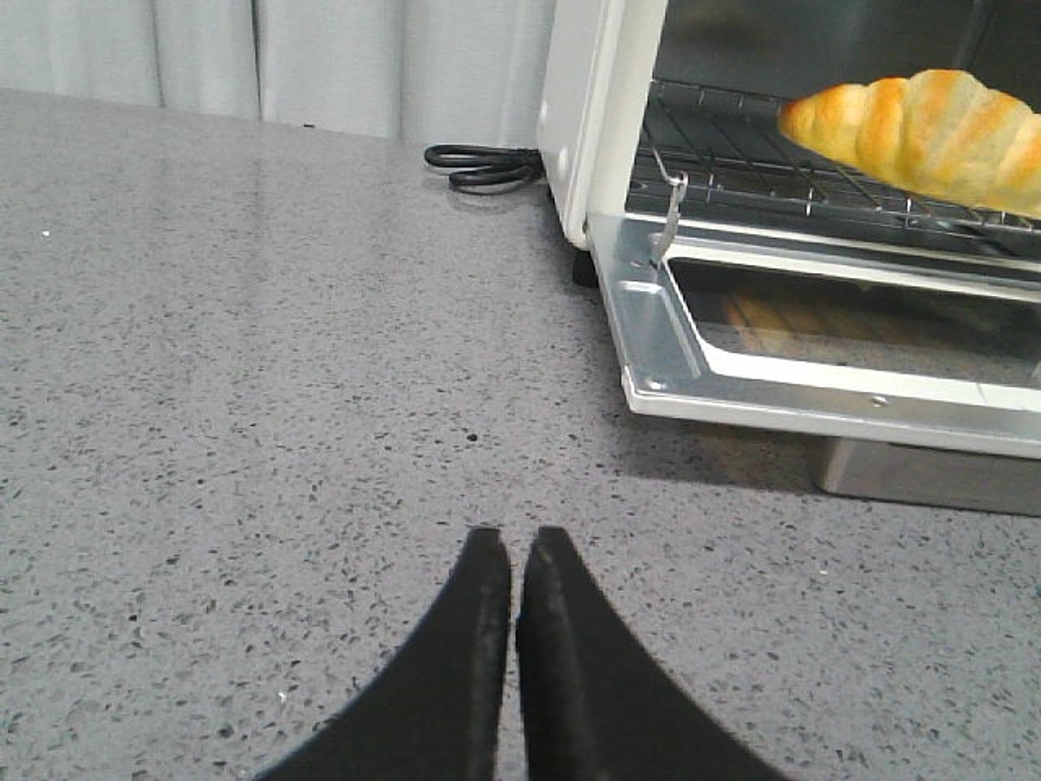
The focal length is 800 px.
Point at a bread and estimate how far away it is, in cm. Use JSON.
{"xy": [934, 134], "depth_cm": 33.8}
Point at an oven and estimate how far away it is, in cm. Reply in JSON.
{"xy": [724, 223], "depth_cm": 39.6}
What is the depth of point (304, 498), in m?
0.234
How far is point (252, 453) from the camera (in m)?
0.250
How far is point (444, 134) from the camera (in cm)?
64.6
